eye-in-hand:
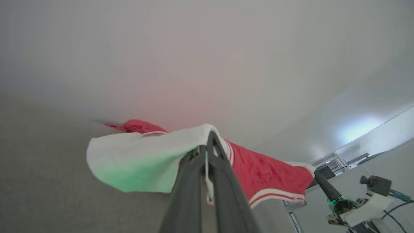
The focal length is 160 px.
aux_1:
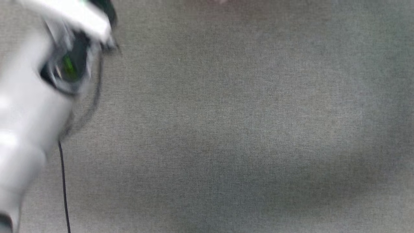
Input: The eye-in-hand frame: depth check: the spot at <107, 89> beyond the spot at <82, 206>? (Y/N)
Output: Y
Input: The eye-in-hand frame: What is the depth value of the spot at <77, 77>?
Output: Approximately 28.6 cm
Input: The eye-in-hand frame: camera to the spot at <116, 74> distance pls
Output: Approximately 29.9 cm
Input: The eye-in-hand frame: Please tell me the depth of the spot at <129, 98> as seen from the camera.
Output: Approximately 33.5 cm
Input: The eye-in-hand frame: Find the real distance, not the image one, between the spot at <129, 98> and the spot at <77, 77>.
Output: Approximately 9.5 cm
